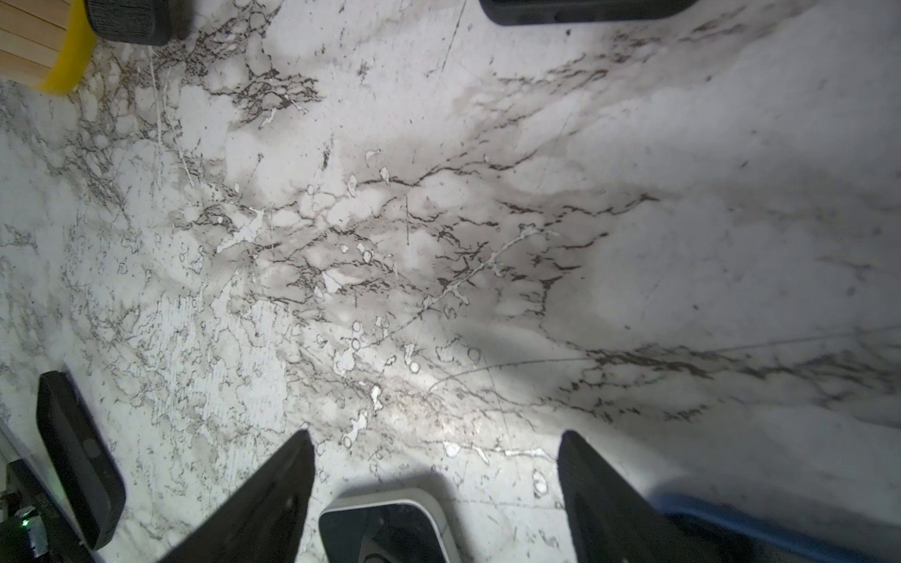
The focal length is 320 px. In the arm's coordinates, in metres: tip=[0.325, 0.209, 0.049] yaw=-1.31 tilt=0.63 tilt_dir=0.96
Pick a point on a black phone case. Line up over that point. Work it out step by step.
Black phone case: at (80, 456)
Going straight down, the gripper lands at: (473, 403)
Offset right in the picture ≈ -0.358 m
Offset up in the picture ≈ -0.100 m
Picture right, in the arm's axes = (cos(yaw), sin(yaw)) = (cos(-1.31), sin(-1.31)) = (0.258, -0.966)
Picture up, in the arm's axes = (-sin(yaw), cos(yaw)) = (0.966, 0.258)
Move = offset right · picture right + offset up · picture up = -0.358 · (0.258, -0.966) + (-0.100) · (0.966, 0.258) = (-0.189, 0.320) m
New position = tip + move = (0.325, 0.209) + (-0.189, 0.320) = (0.136, 0.529) m
Length of the move = √((-0.189)² + 0.320²) = 0.372 m
Lined up already (within 0.02 m)? 0.372 ≥ 0.02, so no
